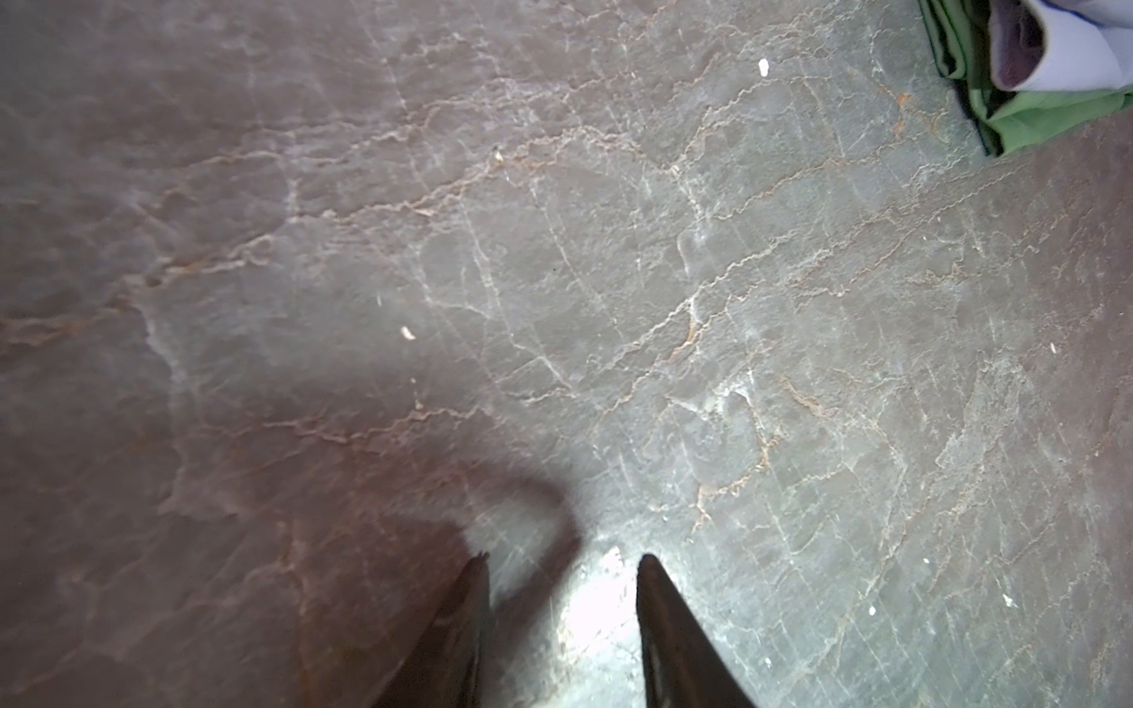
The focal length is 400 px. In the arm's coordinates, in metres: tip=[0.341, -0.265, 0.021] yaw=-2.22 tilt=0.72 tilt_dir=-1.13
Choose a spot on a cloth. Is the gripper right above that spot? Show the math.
Cloth: at (1021, 119)
Going straight down, the gripper lands at: (546, 560)
Gap right in the picture ≈ 0.267 m
Gap up in the picture ≈ 0.185 m
Picture right, in the arm's axes = (cos(yaw), sin(yaw)) = (cos(-2.22), sin(-2.22)) = (-0.605, -0.797)
Picture up, in the arm's axes = (-sin(yaw), cos(yaw)) = (0.797, -0.605)
Move = gap right * picture right + gap up * picture up = 0.267 * (-0.605, -0.797) + 0.185 * (0.797, -0.605) = (-0.014, -0.325) m
Goal = tip + move = (0.341, -0.265) + (-0.014, -0.325) = (0.327, -0.590) m
Distance to move = sqrt((-0.014)^2 + (-0.325)^2) = 0.325 m
Lined up (within 0.02 m)? 0.325 >= 0.02, so no
